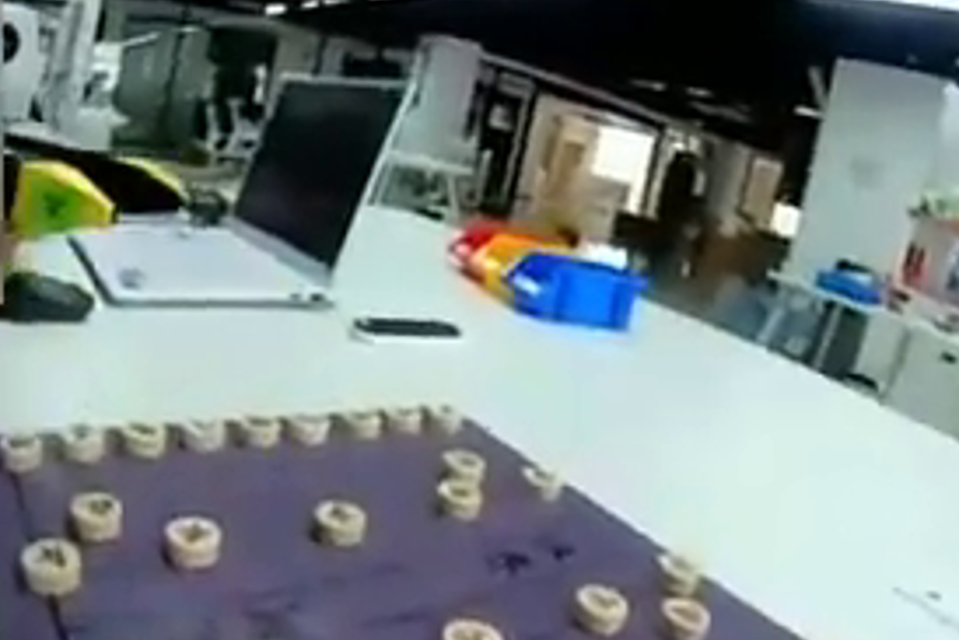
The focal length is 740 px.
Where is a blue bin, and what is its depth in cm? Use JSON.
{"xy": [558, 288], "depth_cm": 98.6}
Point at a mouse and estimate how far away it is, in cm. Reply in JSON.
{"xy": [29, 295], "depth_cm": 57.8}
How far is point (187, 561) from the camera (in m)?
0.321
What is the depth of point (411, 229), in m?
1.621
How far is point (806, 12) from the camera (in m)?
4.088
